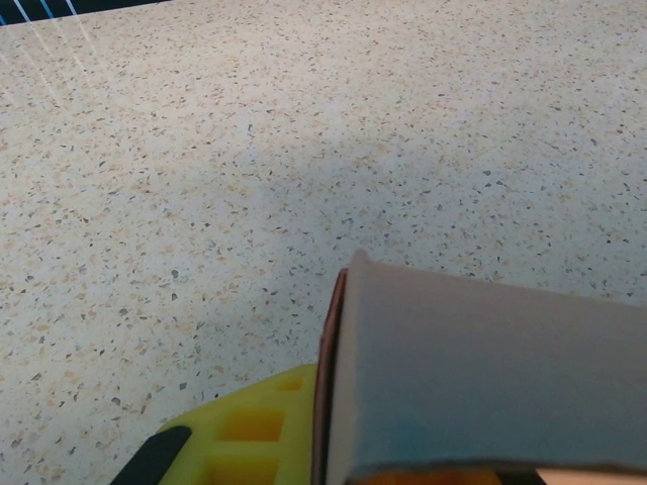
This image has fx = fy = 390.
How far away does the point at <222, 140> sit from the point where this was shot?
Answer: Estimated at 231 millimeters.
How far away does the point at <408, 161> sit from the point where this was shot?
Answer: Estimated at 221 millimeters.
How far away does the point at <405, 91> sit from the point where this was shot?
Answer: Estimated at 255 millimeters.
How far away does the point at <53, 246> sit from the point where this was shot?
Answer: Estimated at 192 millimeters.
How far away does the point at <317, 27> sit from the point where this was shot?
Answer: Estimated at 300 millimeters.
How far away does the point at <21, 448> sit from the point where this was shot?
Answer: Estimated at 143 millimeters.
